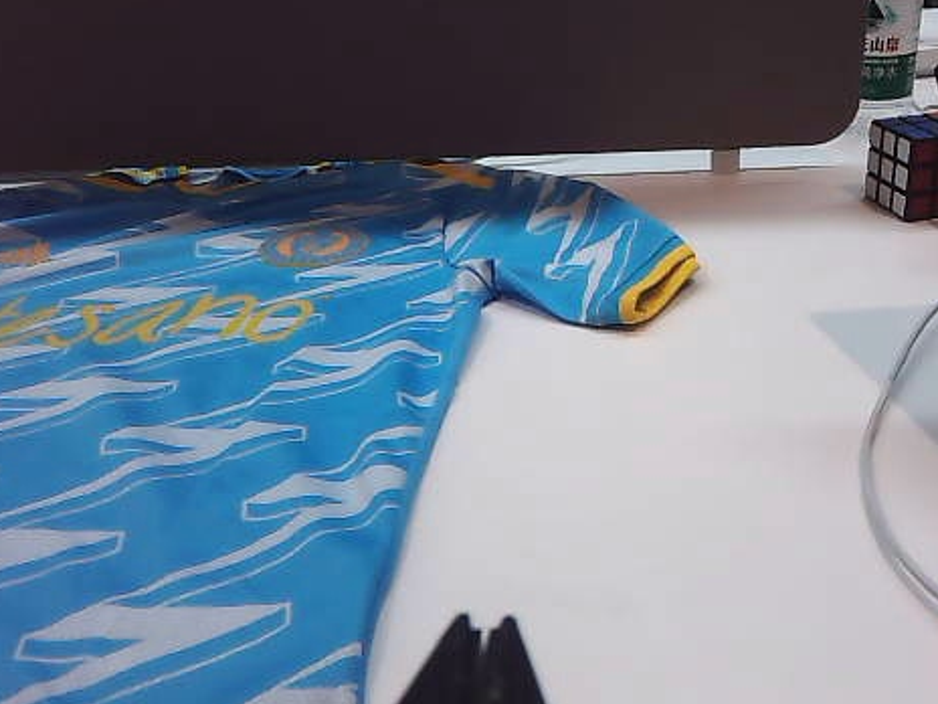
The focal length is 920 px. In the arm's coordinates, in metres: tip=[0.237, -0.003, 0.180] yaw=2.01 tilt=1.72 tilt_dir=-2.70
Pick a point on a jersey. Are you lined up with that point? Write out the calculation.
Jersey: pixel (164, 401)
Spot straight below the gripper: below the picture
Error right in the picture ≈ -0.211 m
Error up in the picture ≈ 0.327 m
Picture right, in the arm's axes = (cos(yaw), sin(yaw)) = (cos(2.01), sin(2.01)) = (-0.425, 0.905)
Picture up, in the arm's axes = (-sin(yaw), cos(yaw)) = (-0.905, -0.425)
Move = error right · picture right + error up · picture up = -0.211 · (-0.425, 0.905) + 0.327 · (-0.905, -0.425) = (-0.206, -0.330) m
Goal = tip + move = (0.237, -0.003) + (-0.206, -0.330) = (0.031, -0.333) m
Distance to move = √((-0.206)² + (-0.330)²) = 0.389 m
Lined up (within 0.02 m)? 0.389 ≥ 0.02, so no
